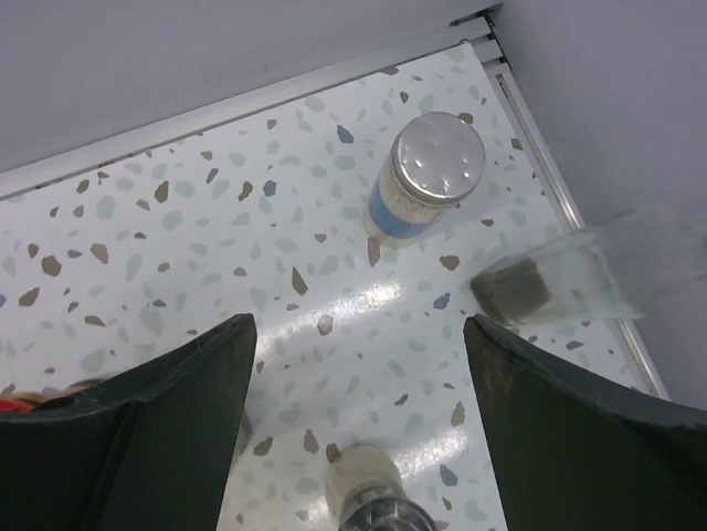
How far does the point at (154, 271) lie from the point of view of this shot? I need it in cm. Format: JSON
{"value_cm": 37.8}
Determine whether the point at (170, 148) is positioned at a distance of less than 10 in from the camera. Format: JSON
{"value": false}
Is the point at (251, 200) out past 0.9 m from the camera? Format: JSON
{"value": false}
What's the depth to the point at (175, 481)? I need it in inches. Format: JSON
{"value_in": 3.5}
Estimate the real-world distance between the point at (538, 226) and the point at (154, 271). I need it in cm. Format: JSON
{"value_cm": 36.5}
